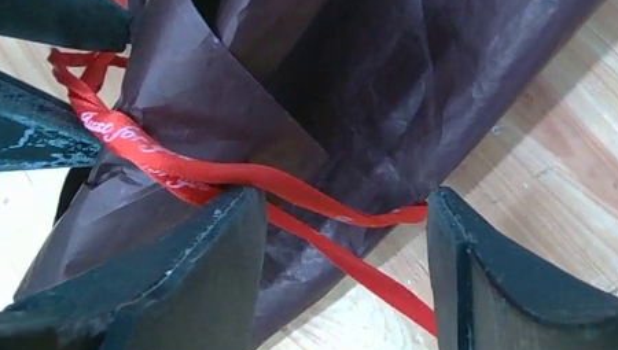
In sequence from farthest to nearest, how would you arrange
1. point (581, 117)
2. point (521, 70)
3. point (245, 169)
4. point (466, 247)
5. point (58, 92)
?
point (58, 92), point (581, 117), point (521, 70), point (245, 169), point (466, 247)

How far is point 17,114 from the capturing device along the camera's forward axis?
130 millimetres

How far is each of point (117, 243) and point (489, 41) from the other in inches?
4.49

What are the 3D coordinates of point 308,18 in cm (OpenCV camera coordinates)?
(0.0, -4.1, 15.1)

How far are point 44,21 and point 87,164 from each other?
42 mm

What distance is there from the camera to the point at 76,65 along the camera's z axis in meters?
0.15

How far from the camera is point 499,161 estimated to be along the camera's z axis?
0.20m

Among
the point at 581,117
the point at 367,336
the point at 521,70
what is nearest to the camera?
the point at 521,70

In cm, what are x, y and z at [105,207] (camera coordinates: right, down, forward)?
(-4.9, 0.8, 14.9)

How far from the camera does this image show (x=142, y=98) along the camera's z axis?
135mm

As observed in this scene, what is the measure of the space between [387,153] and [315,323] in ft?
0.24

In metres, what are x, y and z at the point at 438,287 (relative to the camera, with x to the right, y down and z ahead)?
(0.027, 0.023, 0.123)

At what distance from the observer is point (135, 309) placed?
0.08 metres

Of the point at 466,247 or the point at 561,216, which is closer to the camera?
the point at 466,247

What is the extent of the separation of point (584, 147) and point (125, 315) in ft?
0.53

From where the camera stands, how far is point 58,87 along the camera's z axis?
253mm

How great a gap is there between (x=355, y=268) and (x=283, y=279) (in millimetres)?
23

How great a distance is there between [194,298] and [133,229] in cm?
6.0

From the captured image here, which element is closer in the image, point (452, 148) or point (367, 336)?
point (452, 148)

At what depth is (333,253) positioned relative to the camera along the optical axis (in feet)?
0.57

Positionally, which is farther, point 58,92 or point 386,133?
point 58,92

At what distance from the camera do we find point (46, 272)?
15.8cm

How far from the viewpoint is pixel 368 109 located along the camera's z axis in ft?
0.60
